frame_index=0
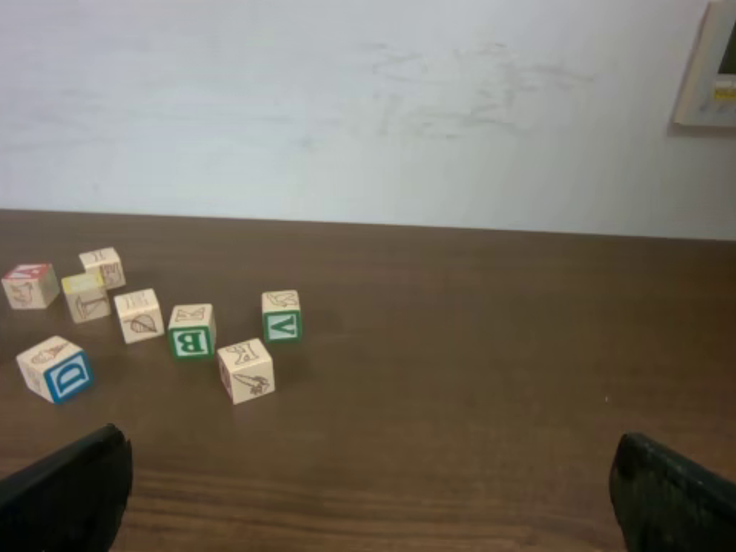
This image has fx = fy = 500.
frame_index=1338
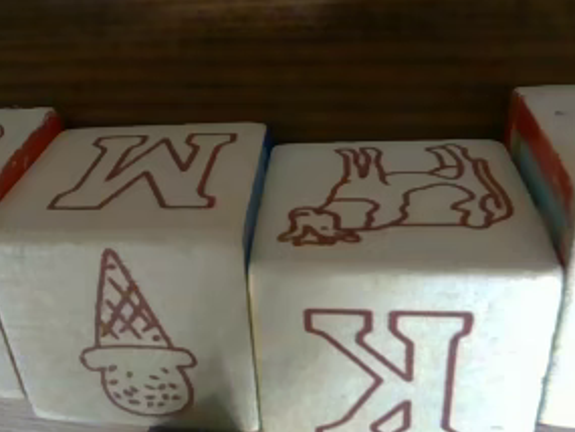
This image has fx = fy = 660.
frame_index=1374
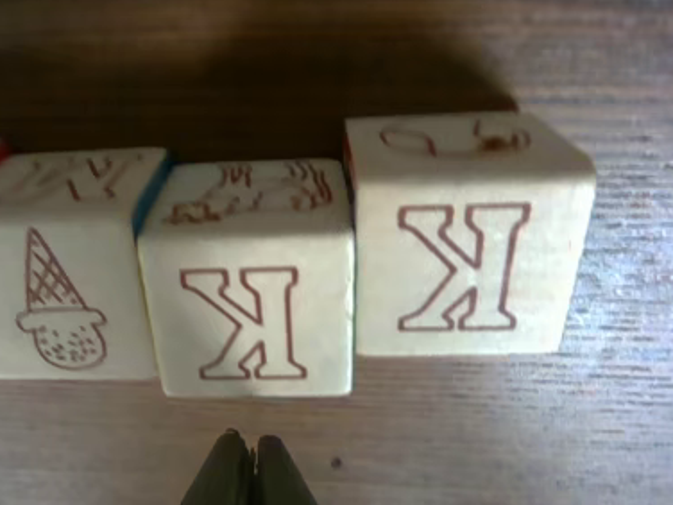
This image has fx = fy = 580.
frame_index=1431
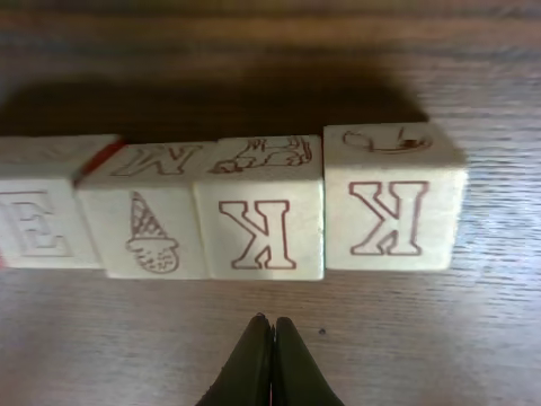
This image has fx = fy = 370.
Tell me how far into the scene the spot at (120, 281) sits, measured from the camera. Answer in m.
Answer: 0.145
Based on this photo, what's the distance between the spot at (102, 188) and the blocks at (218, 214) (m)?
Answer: 0.029
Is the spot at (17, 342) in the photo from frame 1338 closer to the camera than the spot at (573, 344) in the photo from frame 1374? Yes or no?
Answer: yes
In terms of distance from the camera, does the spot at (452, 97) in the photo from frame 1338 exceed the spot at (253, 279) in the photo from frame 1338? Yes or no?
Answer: yes
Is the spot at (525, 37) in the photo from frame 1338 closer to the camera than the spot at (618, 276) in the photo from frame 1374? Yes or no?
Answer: yes
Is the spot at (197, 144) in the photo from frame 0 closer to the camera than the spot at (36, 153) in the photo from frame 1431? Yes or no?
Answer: no
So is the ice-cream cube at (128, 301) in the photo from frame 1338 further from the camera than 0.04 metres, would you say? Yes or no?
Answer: yes
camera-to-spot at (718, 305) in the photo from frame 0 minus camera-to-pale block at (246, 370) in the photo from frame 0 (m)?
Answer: 0.152
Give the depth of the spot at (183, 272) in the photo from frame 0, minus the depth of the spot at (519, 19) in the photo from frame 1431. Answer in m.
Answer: 0.421
